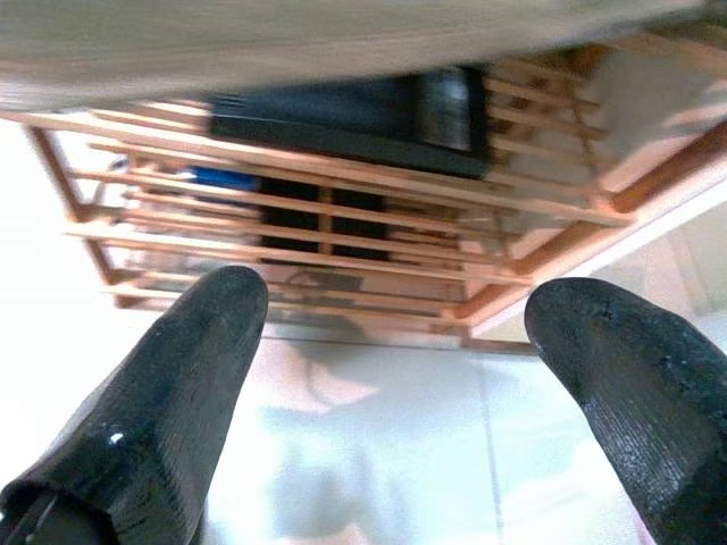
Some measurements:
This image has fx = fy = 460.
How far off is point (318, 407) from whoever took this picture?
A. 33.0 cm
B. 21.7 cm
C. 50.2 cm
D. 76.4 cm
D
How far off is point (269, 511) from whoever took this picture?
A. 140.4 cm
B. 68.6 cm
B
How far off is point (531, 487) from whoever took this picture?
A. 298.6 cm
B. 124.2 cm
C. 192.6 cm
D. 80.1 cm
D
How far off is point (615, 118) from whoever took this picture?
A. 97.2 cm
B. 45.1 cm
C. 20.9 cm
B
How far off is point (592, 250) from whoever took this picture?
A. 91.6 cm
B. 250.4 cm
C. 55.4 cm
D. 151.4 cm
C
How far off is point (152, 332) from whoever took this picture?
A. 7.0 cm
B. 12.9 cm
A
